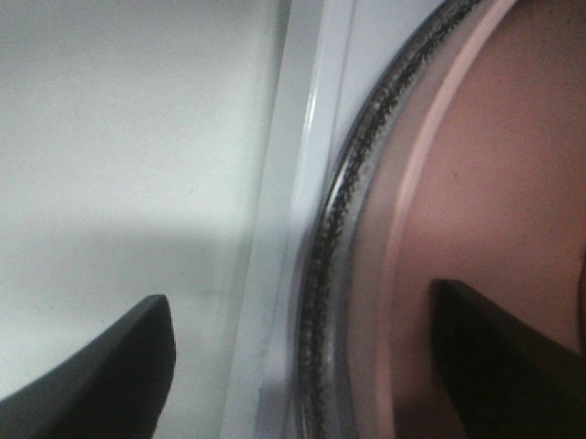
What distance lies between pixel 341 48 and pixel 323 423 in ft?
0.318

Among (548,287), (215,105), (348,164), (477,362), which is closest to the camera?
(477,362)

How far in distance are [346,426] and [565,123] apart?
103 millimetres

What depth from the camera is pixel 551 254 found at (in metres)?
0.136

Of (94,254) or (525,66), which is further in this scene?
(94,254)

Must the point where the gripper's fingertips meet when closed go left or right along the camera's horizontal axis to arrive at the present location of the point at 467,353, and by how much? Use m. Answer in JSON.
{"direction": "right", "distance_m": 0.037}

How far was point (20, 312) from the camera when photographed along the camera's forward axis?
141 millimetres

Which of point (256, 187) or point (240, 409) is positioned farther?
point (256, 187)

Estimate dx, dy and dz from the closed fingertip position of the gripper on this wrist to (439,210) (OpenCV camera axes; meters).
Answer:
(0.039, -0.029, 0.001)

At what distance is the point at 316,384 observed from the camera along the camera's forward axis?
11.6 cm

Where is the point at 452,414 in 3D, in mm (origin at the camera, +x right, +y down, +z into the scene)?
(44, 58, 126)

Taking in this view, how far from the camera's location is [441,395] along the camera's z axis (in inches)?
4.87

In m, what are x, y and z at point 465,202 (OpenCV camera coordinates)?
(0.047, 0.000, 0.125)

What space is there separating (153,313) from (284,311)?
33 mm

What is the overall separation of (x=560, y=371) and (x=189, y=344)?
118 millimetres

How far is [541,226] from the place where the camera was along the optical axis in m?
0.134

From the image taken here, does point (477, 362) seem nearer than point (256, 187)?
Yes

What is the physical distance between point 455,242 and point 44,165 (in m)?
0.123

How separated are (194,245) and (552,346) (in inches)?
4.34

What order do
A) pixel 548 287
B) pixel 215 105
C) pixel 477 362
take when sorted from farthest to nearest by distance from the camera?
pixel 215 105 → pixel 548 287 → pixel 477 362

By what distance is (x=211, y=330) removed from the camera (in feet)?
0.534

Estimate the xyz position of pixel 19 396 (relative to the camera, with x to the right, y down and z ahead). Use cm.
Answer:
(-4.4, 3.1, 7.4)

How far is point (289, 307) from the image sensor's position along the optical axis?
0.119 metres

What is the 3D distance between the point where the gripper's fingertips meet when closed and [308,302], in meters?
0.008

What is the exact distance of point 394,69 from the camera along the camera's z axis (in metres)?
0.121

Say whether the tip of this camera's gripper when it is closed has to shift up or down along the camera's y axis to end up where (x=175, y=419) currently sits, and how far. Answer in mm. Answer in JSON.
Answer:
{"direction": "down", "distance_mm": 44}

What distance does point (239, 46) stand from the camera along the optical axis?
0.523ft
